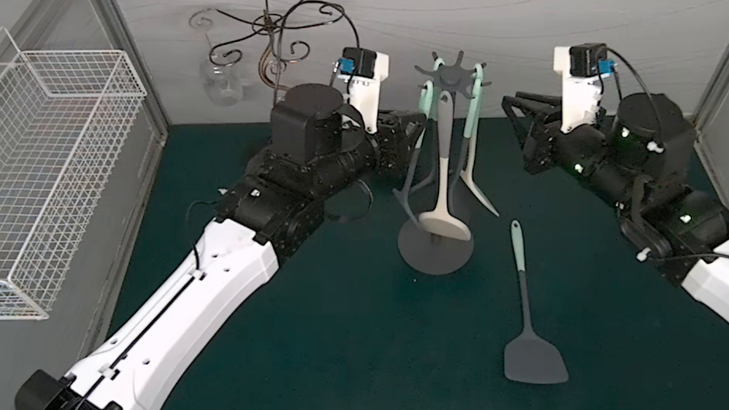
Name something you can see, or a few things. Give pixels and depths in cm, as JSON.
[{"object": "grey spatula mint handle", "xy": [530, 359], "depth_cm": 88.6}]
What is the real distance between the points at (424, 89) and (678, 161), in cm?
32.4
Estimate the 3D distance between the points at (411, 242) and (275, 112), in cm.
54.9
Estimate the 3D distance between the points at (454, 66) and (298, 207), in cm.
32.2
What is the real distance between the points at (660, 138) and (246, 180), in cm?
39.2
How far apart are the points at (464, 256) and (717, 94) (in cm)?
65.1
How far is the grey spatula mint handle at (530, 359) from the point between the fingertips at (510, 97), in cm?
43.4
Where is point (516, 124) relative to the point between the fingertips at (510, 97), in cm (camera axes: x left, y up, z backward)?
-0.3, -3.4, 2.3
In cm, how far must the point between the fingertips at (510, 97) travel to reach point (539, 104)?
6.3
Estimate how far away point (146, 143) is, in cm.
122.5
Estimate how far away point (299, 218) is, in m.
0.531
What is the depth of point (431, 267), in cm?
102.9
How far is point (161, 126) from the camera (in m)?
1.240
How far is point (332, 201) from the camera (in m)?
0.605
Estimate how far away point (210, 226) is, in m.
0.514
